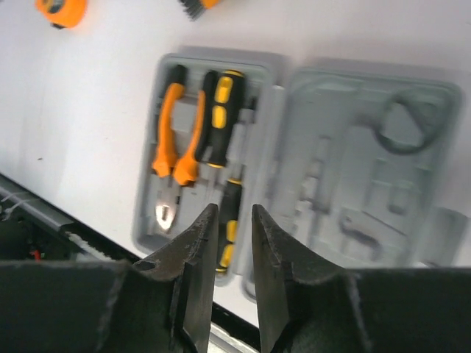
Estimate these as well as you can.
**With the camera's leftward direction counted as positive, is the sideways correction the gripper needs to line up with the orange tape measure negative or positive?**
positive

**To move the orange tape measure toward the middle of the image, do I slide it right or left?**
right

